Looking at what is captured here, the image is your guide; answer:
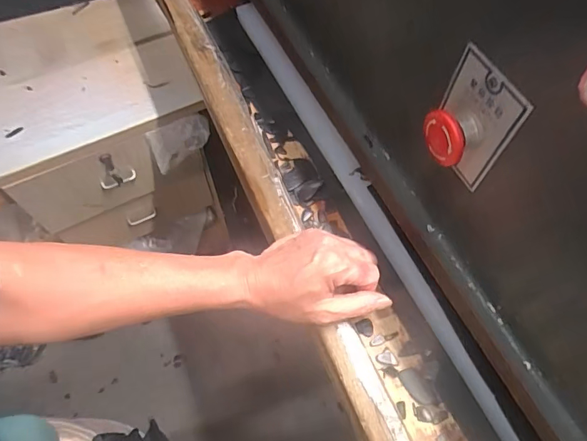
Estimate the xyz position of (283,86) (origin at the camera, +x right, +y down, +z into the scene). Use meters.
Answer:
(-0.013, -0.173, 0.575)

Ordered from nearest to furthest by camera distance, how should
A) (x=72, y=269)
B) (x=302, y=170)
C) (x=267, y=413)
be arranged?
(x=72, y=269), (x=302, y=170), (x=267, y=413)

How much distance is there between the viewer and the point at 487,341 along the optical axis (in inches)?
14.28

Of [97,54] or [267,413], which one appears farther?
[267,413]

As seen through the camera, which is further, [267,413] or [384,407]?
[267,413]

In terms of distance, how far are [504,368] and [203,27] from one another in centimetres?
54.5

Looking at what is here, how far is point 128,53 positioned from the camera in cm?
89.8

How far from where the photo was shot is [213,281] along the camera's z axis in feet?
1.29

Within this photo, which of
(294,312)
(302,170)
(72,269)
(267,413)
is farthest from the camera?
(267,413)

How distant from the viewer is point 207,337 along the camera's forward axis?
4.402ft

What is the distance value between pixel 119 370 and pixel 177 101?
2.833 feet

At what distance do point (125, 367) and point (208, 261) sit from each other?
42.05 inches

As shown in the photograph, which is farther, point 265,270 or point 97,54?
point 97,54

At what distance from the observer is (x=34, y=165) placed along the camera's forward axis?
2.545 feet

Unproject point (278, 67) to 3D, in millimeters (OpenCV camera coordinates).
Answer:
(-19, -199, 580)

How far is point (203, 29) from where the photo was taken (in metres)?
0.61

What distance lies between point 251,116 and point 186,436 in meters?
1.02

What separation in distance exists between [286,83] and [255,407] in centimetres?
100.7

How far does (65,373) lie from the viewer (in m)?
1.28

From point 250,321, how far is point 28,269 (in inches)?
40.82

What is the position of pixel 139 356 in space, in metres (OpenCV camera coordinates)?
(-0.456, 0.403, 1.318)

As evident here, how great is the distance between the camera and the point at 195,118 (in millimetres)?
858

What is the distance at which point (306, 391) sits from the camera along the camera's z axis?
1.28 meters
